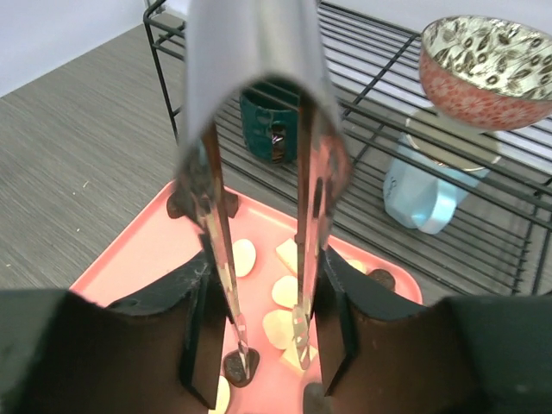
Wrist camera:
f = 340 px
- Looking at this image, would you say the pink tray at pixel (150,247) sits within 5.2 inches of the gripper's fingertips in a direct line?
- nope
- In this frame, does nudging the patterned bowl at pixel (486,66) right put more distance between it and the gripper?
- yep
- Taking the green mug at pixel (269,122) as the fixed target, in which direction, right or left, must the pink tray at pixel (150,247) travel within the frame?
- right
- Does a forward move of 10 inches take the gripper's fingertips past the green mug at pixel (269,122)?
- yep
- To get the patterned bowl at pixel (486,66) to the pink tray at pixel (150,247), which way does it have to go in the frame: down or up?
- down
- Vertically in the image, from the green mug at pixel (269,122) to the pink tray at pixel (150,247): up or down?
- down
